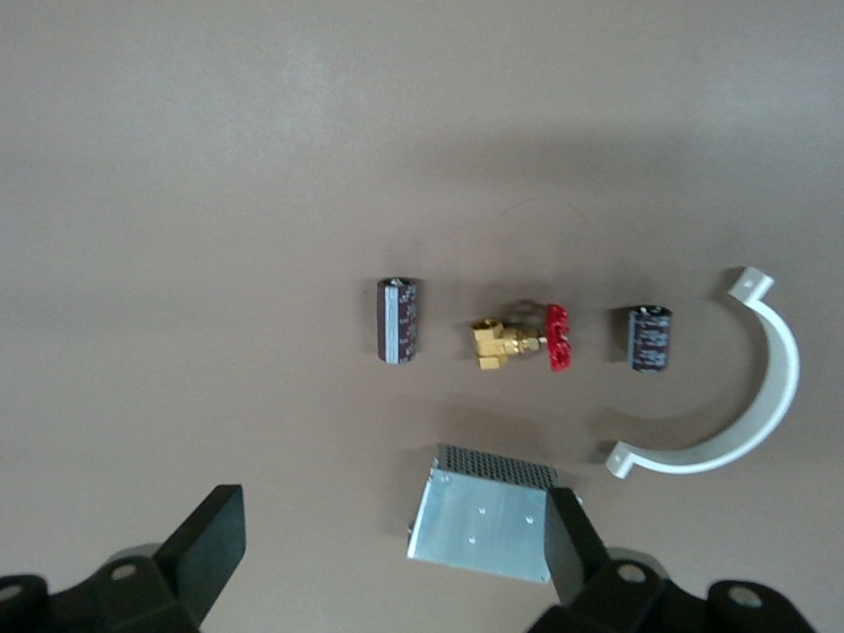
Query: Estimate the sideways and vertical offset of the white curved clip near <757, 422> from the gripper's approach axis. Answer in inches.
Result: 11.2 inches right, 1.7 inches down
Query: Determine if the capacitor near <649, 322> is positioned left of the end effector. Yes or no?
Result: no
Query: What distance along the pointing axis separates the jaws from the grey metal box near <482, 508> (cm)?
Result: 25.7 centimeters
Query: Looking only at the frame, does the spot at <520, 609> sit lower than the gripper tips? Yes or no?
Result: yes
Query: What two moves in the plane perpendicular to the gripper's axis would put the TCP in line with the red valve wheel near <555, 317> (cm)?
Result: 10.5 centimeters right, 4.7 centimeters up
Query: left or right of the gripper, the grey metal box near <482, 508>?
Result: right
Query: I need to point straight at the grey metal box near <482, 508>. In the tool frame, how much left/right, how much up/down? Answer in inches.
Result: 2.2 inches right, 4.6 inches down
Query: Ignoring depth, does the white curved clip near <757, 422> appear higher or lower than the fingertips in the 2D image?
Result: higher
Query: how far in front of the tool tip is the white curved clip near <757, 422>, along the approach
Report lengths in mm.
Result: 255 millimeters
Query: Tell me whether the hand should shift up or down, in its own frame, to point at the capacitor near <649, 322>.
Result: up
